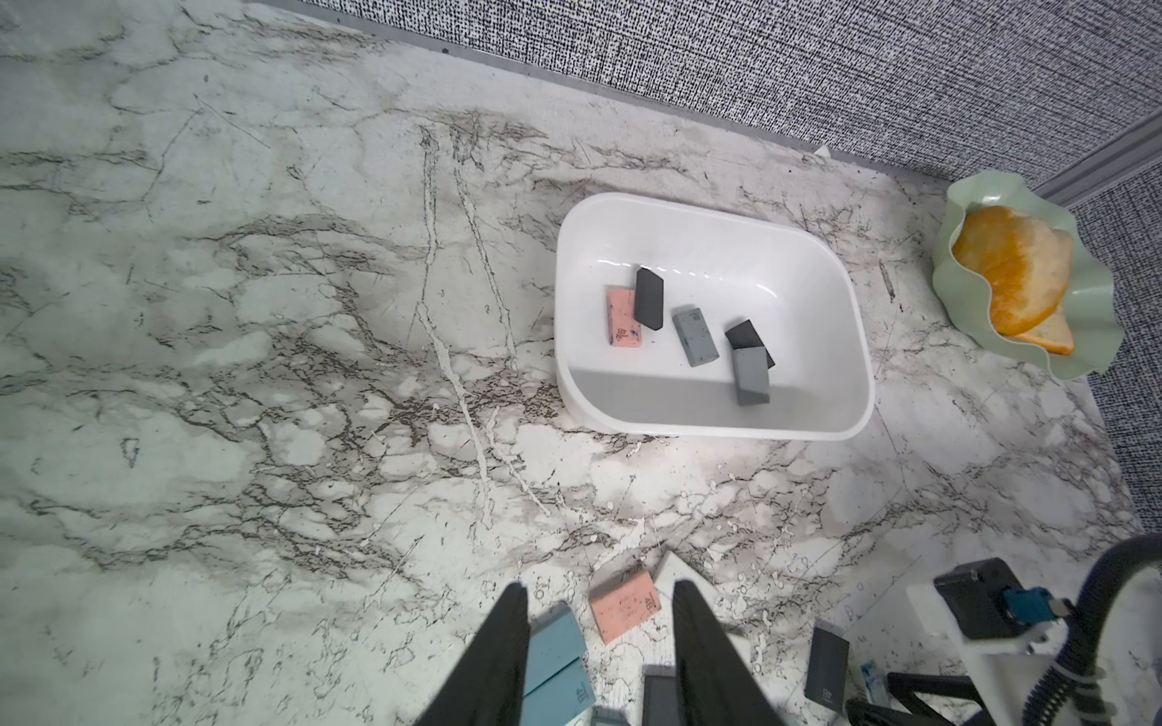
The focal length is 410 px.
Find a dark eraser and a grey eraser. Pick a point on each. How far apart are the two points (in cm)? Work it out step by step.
Dark eraser: at (651, 285), depth: about 32.9 cm
Grey eraser: at (696, 339), depth: about 33.1 cm
Difference across the image: about 5.4 cm
Depth difference = 33.1 - 32.9 = 0.2 cm
Distance = sqrt(difference across the image^2 + depth difference^2) = sqrt(5.4^2 + 0.2^2) = 5.4 cm
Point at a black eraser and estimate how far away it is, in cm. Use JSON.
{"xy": [829, 646], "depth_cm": 29.2}
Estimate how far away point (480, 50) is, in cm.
38.7
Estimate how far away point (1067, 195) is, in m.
0.55
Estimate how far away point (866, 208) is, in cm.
45.2
